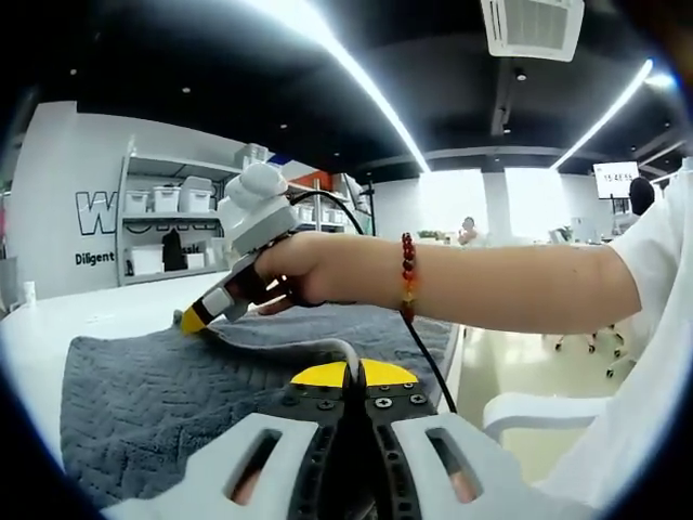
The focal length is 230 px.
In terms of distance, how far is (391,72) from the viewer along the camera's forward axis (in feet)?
6.60

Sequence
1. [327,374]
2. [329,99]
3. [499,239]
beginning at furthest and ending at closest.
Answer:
[499,239], [329,99], [327,374]

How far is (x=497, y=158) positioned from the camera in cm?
424.3

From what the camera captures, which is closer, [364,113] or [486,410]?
[486,410]

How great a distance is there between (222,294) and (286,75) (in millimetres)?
2698

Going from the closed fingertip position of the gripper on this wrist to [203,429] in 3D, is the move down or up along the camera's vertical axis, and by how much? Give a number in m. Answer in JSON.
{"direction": "down", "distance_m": 0.054}

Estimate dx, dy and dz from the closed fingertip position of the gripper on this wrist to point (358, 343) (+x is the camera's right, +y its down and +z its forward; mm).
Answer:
(12, 43, 119)

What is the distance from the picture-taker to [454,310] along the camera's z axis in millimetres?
155

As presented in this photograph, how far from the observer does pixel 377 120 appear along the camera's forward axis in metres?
3.10

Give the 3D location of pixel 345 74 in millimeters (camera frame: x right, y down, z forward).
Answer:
(-50, -2109, 1983)

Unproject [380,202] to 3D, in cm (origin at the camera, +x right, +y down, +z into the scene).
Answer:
(74.9, -142.7, 553.5)

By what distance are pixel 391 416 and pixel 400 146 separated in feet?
15.33

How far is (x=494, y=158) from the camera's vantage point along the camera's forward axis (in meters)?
4.28

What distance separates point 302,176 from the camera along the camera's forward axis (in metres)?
4.20

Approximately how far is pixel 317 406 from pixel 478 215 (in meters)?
5.64

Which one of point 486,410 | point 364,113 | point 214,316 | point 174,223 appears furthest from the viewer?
point 364,113

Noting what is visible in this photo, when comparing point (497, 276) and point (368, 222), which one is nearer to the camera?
point (497, 276)

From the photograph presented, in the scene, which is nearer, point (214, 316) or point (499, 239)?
point (214, 316)

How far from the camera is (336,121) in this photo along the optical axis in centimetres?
303.2

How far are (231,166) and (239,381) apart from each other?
341.3cm

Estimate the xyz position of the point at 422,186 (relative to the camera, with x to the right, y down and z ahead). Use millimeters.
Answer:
(1741, -1748, 5133)

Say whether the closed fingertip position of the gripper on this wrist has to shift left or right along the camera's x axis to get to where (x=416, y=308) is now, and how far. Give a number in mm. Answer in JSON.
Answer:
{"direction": "right", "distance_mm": 51}

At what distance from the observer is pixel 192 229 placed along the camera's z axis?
2.36 metres

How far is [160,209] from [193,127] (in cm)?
155.6

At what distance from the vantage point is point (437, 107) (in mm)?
2757

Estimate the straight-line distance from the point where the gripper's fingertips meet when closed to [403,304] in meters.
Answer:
0.06

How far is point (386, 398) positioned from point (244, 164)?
289.0 centimetres
